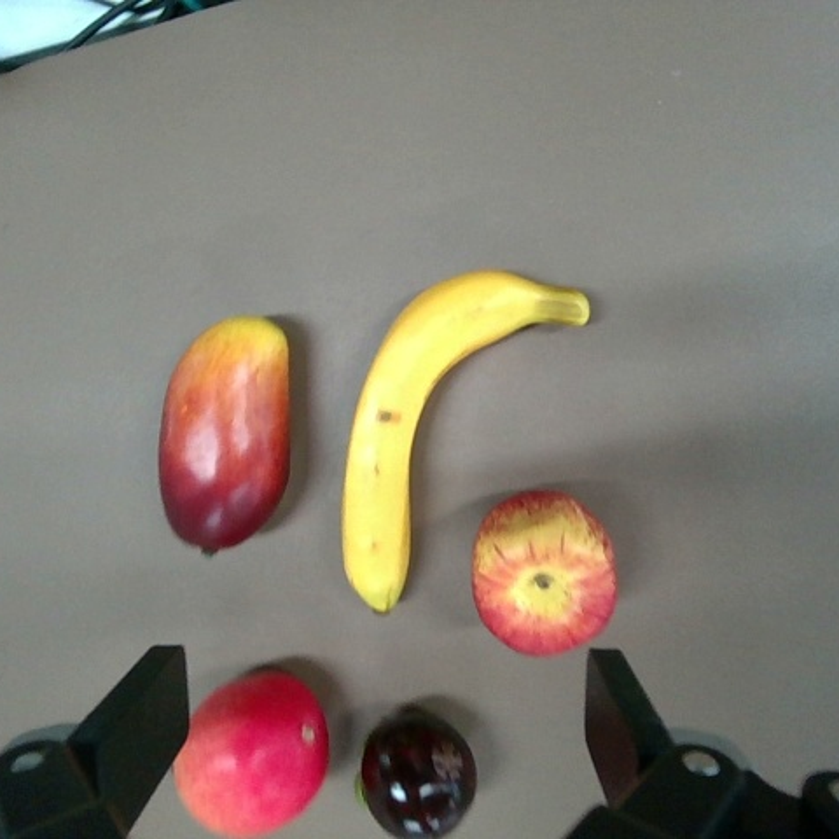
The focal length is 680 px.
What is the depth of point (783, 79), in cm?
32.3
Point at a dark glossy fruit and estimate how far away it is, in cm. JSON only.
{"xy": [418, 775], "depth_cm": 33.1}
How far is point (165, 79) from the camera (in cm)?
36.5
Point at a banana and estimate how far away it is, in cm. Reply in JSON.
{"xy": [397, 439], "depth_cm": 32.9}
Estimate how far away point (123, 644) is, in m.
0.40
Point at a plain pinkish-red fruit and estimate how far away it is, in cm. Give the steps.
Pixel: (252, 754)
Endpoints: (179, 796), (323, 717)
Span in pixels = sqrt((323 - 179)**2 + (796 - 717)**2) = 164 px
Actual span ~ 7.9 cm
Distance = focal length * actual span / span in pixels = 680 * 7.9 / 164 = 32.8 cm
